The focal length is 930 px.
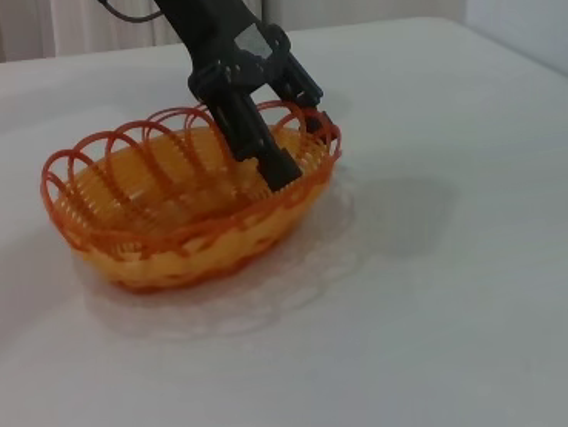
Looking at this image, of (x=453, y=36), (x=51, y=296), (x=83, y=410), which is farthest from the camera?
(x=453, y=36)

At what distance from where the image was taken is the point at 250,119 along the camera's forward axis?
455 millimetres

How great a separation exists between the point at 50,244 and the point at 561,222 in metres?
0.274

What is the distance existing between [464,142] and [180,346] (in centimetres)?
27.5

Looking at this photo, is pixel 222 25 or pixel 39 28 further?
pixel 39 28

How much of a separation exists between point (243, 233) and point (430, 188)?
0.486ft

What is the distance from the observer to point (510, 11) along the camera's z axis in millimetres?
795

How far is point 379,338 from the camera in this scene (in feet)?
1.353

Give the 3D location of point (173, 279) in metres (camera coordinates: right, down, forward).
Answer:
(-0.052, 0.031, 0.441)

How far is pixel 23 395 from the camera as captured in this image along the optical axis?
15.06 inches

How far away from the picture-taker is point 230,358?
0.402 meters

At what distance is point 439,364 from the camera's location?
39.4 centimetres

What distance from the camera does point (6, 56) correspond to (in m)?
1.726

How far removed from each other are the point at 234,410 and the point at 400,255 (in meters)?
0.145

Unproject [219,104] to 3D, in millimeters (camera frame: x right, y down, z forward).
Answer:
(-32, -53, 454)

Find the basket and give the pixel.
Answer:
(159,225)

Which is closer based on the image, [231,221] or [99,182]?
[231,221]

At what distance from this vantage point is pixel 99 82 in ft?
2.378
